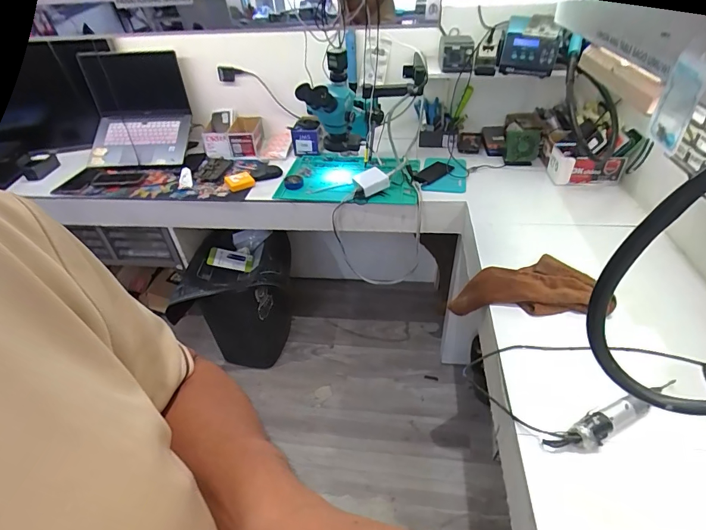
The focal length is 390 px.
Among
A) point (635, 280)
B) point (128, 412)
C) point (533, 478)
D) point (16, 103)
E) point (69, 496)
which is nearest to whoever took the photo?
point (69, 496)

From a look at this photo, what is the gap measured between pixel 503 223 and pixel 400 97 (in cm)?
46.6

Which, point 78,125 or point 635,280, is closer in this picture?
point 635,280

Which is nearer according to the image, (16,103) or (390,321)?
(16,103)

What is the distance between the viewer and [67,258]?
222 millimetres

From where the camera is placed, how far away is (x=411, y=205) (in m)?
1.13

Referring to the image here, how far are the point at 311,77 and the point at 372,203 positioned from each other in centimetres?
38.2

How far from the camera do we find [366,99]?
3.450 ft

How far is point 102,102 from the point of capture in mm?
1238

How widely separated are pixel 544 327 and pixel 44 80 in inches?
65.94

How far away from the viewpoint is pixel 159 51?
120.8 cm

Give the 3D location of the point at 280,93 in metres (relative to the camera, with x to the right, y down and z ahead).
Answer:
(-0.229, -0.540, 1.229)

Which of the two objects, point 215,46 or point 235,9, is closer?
point 215,46

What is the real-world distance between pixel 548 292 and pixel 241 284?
3.081 feet

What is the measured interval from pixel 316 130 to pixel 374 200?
30.1 centimetres

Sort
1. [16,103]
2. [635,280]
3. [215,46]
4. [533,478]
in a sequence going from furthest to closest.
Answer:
[16,103], [215,46], [635,280], [533,478]

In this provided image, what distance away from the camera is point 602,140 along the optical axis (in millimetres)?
1064

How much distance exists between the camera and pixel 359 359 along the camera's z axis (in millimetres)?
1721

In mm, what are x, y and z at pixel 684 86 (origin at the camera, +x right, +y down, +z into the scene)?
(434, -234, 511)

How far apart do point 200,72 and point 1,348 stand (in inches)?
51.37

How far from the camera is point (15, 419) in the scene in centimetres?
15.5

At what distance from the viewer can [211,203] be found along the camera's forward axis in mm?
1176

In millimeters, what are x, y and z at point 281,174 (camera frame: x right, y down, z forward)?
(-228, -289, 1254)
